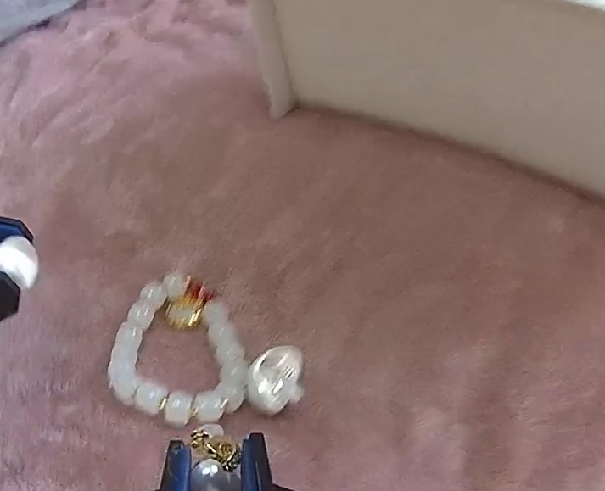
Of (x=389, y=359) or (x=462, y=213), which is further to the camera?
(x=462, y=213)

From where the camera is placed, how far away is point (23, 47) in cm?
54.9

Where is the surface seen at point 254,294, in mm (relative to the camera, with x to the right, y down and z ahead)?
(-19, 20, 207)

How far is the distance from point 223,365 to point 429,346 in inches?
2.93

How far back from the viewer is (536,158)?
238 millimetres

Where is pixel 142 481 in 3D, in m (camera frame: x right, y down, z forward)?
(-0.048, 0.072, 0.143)

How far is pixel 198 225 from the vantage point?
24.0 centimetres

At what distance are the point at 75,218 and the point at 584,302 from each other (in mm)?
244

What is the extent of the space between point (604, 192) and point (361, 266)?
0.421ft

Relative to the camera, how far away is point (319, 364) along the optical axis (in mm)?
179

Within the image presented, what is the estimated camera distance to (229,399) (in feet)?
0.554

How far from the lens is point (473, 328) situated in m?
0.181

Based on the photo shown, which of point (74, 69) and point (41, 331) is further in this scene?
point (74, 69)

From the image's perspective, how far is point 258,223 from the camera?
0.235 metres

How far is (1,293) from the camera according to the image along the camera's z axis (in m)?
0.139

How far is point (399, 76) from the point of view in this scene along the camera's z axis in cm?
26.0

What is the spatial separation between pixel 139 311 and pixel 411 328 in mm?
107

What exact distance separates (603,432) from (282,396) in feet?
0.365

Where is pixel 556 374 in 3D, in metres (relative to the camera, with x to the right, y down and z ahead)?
(0.090, 0.041, 0.163)

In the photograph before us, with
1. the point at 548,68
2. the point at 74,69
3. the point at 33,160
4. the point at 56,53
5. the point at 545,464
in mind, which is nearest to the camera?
the point at 545,464

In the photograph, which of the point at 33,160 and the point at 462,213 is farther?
the point at 33,160

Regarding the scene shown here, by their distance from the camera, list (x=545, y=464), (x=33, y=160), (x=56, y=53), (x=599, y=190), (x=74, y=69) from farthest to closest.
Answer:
1. (x=56, y=53)
2. (x=74, y=69)
3. (x=33, y=160)
4. (x=599, y=190)
5. (x=545, y=464)
